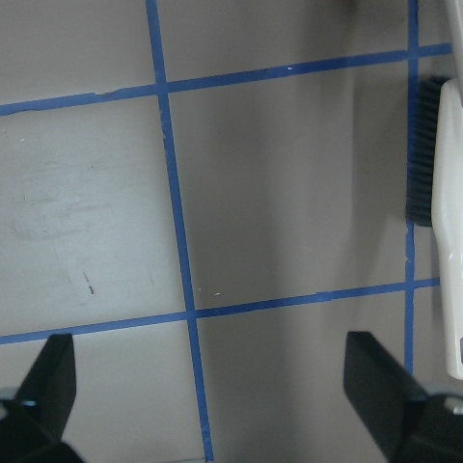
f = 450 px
Q1. How big is the sideways gap from the hand to the handle at <462, 31>, and which way, in cm?
A1. 20.8 to the right

Q2. Please report the distance between the lens and the handle at <462, 31>. Measure in cm. Just the number.
A2. 35.4

